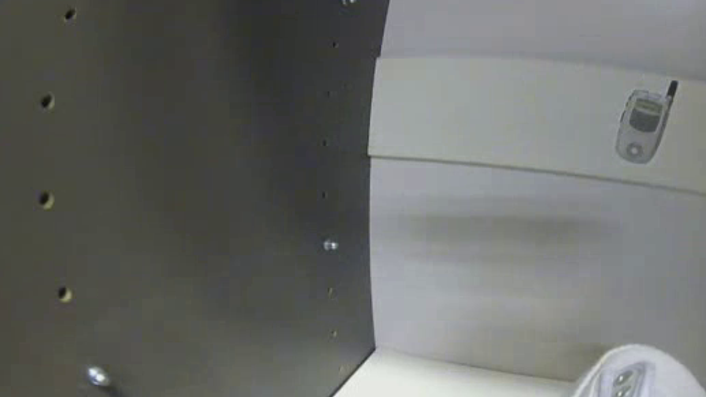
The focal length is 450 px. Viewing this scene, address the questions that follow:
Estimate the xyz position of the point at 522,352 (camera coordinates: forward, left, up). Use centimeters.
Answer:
(25.8, -10.6, -11.5)

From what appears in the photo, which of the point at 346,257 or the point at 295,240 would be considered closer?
the point at 295,240

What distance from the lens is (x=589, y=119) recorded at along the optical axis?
219 mm

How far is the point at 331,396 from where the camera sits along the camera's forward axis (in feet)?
0.859

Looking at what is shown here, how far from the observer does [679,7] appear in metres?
0.184

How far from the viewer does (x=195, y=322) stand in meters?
0.176

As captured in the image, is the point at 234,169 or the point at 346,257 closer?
the point at 234,169

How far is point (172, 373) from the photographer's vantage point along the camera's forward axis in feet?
0.525

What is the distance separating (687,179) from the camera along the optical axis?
194 mm

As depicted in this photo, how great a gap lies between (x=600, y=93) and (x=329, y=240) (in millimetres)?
180

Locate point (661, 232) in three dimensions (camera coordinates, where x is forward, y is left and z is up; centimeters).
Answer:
(20.4, -16.8, -1.7)

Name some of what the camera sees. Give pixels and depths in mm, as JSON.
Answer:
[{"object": "lighter horizontal strip", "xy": [481, 116], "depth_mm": 251}, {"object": "shoe cabinet", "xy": [208, 184], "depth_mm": 182}, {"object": "back panel", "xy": [617, 280], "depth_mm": 220}]

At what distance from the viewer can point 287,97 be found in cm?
22.0

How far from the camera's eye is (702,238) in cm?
19.1

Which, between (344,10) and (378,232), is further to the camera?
(378,232)

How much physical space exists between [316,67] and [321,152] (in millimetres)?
54

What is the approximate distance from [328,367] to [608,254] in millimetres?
189

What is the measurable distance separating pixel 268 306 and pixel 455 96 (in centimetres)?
16.8
